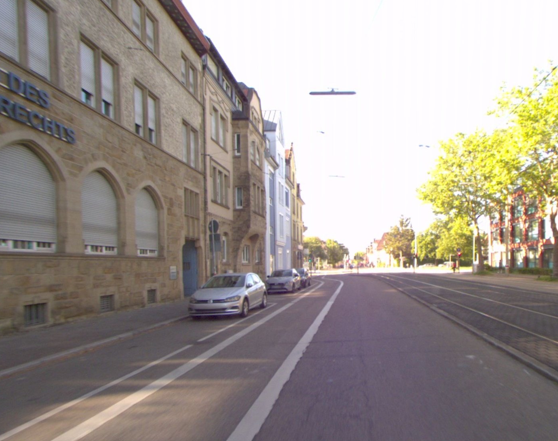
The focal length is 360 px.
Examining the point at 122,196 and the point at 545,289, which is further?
the point at 545,289

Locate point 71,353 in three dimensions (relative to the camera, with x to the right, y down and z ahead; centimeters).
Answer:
(-410, 277, 814)

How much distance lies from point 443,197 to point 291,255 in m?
19.2

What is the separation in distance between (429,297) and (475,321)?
20.1 feet

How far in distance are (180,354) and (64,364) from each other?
1992 mm

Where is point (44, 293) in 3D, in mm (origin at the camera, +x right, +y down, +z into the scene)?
(-5924, 1988, 10759)

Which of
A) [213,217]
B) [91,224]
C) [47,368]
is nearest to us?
[47,368]

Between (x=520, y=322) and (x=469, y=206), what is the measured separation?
128 feet

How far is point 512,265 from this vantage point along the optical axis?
138 feet

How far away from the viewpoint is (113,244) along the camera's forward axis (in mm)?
14034

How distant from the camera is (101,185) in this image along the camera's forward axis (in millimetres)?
13777

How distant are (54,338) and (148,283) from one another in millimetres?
5505

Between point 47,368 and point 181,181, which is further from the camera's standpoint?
point 181,181

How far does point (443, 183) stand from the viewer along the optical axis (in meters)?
38.1

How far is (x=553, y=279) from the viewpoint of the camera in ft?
78.7

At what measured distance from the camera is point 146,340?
9487mm

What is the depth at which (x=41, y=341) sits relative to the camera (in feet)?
31.2

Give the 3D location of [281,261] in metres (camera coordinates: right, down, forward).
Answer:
(0.64, 4.46, 39.25)

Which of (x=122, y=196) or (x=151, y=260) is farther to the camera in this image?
(x=151, y=260)

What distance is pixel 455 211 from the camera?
44.8m

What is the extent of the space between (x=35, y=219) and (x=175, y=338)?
194 inches

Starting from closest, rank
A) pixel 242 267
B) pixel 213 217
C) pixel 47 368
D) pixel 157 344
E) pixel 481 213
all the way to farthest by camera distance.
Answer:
pixel 47 368
pixel 157 344
pixel 213 217
pixel 242 267
pixel 481 213

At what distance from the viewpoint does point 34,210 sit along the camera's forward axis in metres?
11.1
